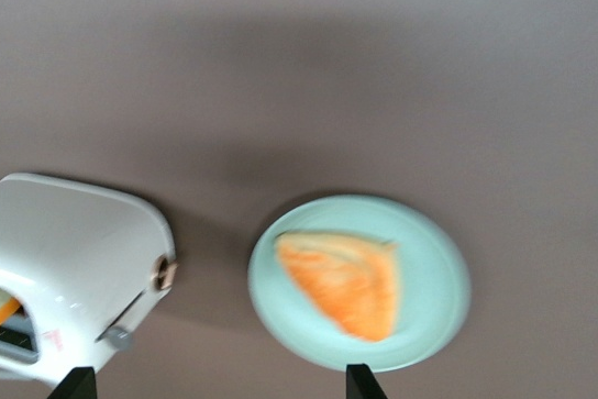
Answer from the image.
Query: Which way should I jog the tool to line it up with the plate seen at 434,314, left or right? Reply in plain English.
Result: Confirmed: right.
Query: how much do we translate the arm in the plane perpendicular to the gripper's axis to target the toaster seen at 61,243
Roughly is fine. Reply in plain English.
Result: Translate 157 millimeters left and 3 millimeters up.
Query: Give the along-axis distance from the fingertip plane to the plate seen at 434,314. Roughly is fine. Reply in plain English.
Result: Looks like 244 millimeters.
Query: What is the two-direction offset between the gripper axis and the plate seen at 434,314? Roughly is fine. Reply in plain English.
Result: It's 184 millimeters right and 73 millimeters down.
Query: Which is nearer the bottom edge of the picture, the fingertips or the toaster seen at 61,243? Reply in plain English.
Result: The fingertips are closer to the bottom edge than the toaster seen at 61,243.
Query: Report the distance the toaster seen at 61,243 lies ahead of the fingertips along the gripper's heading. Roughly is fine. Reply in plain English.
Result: Approximately 212 millimeters.
